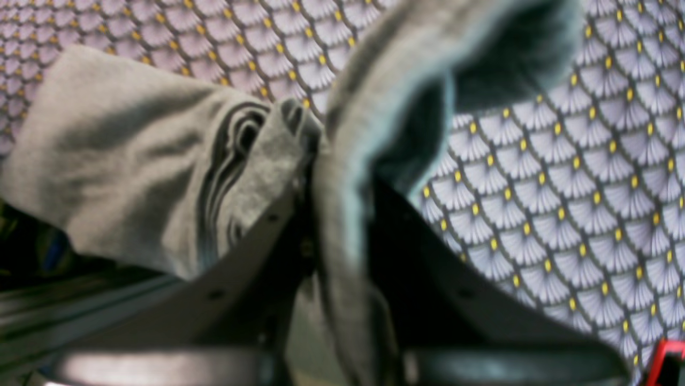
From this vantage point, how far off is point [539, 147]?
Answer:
The depth is 21.6cm.
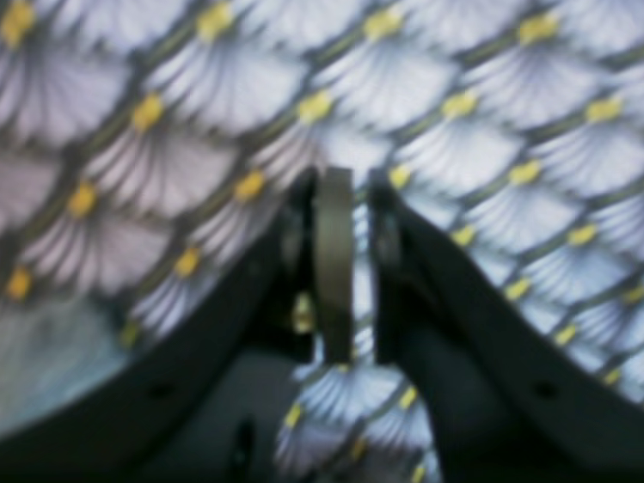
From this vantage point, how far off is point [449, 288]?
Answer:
The depth is 7.6cm.
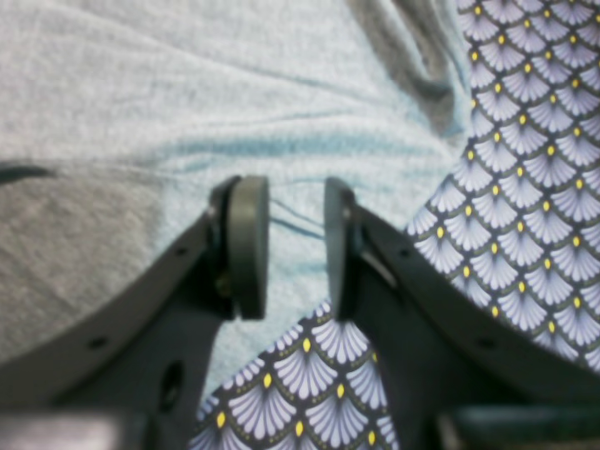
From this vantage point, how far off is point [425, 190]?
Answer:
The depth is 21.8cm.
